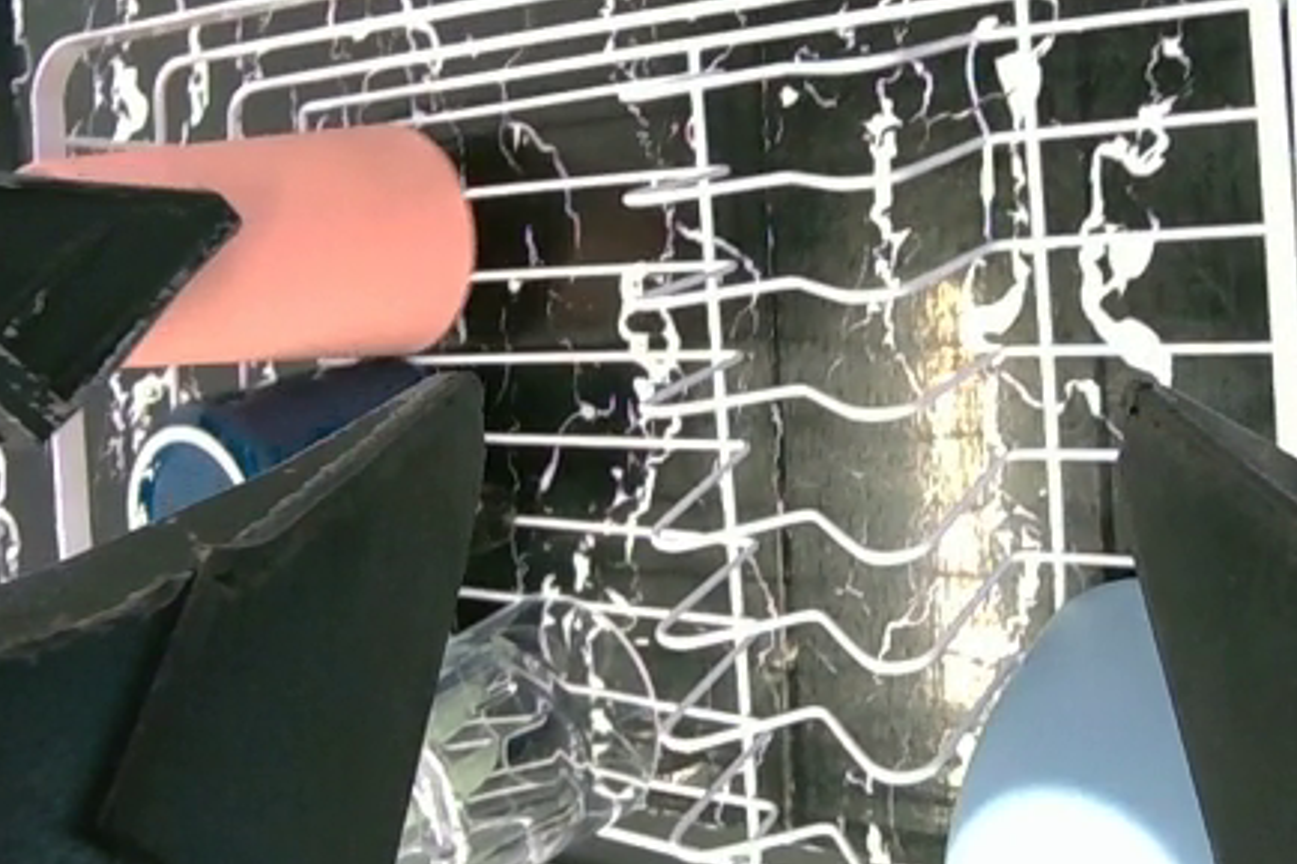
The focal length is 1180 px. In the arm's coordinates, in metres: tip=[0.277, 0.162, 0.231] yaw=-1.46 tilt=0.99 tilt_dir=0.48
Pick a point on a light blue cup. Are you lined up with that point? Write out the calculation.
Light blue cup: pixel (1077, 844)
Going straight down, the gripper lands at: (1164, 341)
Offset right in the picture ≈ 0.009 m (as if seen from straight overhead; perspective puts the point's pixel left of the landing spot)
Offset up in the picture ≈ -0.090 m
Picture right, in the arm's axes = (cos(yaw), sin(yaw)) = (cos(-1.46), sin(-1.46)) = (0.111, -0.994)
Picture up, in the arm's axes = (-sin(yaw), cos(yaw)) = (0.994, 0.111)
Move = offset right · picture right + offset up · picture up = 0.009 · (0.111, -0.994) + (-0.090) · (0.994, 0.111) = (-0.088, -0.019) m
New position = tip + move = (0.277, 0.162) + (-0.088, -0.019) = (0.189, 0.143) m
Distance to move = √((-0.088)² + (-0.019)²) = 0.090 m
Lined up (within 0.02 m)? 0.090 ≥ 0.02, so no
